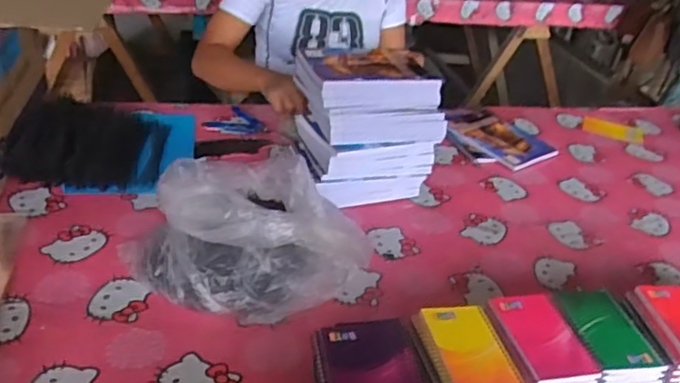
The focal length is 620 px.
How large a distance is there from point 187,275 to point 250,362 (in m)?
0.138

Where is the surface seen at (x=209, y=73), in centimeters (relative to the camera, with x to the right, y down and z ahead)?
(-28.4, -25.6, 134.9)

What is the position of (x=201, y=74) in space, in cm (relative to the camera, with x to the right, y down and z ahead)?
(-30.4, -25.6, 136.0)

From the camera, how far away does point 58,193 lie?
1002mm

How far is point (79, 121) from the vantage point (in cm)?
110.0

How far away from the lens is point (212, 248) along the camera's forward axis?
2.648ft

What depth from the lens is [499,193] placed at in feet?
3.840

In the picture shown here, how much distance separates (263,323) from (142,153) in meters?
0.469

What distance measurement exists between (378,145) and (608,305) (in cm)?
42.0

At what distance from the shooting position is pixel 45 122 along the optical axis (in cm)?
108.2

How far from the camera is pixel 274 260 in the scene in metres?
0.817

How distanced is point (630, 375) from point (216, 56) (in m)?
1.014

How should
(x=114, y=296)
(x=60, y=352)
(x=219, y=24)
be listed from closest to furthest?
(x=60, y=352) → (x=114, y=296) → (x=219, y=24)

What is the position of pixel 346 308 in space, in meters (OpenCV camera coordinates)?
(0.009, 0.160, 0.848)

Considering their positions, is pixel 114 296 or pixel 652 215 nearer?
pixel 114 296

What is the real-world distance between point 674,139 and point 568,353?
0.964 metres

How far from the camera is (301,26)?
1.407m

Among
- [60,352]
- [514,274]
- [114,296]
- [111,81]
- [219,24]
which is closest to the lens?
[60,352]

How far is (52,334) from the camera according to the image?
0.758 meters

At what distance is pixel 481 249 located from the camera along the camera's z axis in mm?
1005

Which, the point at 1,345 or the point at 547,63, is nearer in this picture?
the point at 1,345

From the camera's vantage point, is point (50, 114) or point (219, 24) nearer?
point (50, 114)

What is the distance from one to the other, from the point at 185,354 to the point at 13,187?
49.5cm
